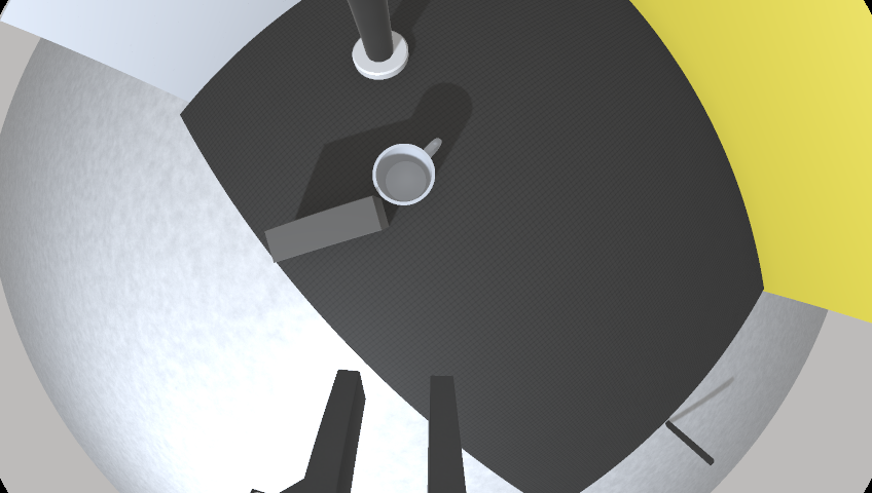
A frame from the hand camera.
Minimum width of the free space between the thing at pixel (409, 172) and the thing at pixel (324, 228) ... 0.7 centimeters
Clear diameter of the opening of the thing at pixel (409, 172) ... 6.9 centimeters
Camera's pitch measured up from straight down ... 7 degrees
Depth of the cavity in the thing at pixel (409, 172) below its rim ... 8.4 centimeters
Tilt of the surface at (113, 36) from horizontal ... 90 degrees
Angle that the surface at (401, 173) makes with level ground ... 0 degrees
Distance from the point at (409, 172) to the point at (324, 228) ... 16.1 centimeters
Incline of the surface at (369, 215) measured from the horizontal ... 0 degrees
